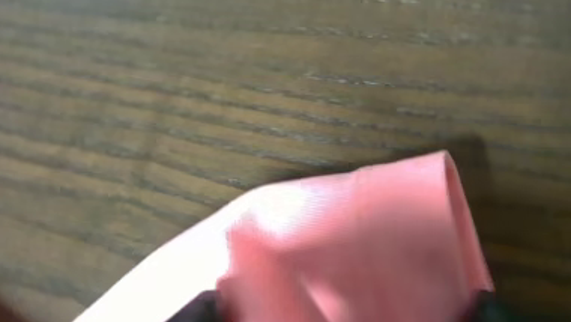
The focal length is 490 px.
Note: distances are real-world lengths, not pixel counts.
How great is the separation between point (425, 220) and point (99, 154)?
90 mm

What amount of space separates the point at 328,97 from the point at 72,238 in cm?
7.7

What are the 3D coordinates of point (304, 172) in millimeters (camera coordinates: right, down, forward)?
(5, 3, 116)

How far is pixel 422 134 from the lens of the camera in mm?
108

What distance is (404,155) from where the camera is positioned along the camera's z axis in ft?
0.357

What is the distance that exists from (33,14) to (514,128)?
0.144 m

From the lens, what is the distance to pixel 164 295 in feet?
0.374

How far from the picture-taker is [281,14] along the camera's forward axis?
0.128 m

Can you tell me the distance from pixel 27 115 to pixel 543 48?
140 mm

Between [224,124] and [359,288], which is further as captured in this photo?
[224,124]

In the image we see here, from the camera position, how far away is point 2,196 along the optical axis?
146 mm

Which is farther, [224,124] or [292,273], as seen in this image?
[224,124]

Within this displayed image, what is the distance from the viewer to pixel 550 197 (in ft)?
0.316

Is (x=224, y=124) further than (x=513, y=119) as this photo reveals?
Yes

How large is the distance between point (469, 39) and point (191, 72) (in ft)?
0.236

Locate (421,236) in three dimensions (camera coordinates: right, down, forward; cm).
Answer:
(2.6, 1.5, 9.2)

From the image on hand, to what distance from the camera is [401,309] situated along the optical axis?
9.2cm

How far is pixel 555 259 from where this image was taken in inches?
3.69

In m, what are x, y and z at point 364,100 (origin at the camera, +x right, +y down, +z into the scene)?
(0.019, -0.015, 0.115)

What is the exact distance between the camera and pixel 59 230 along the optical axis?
13.7 cm

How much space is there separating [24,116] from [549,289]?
145 millimetres
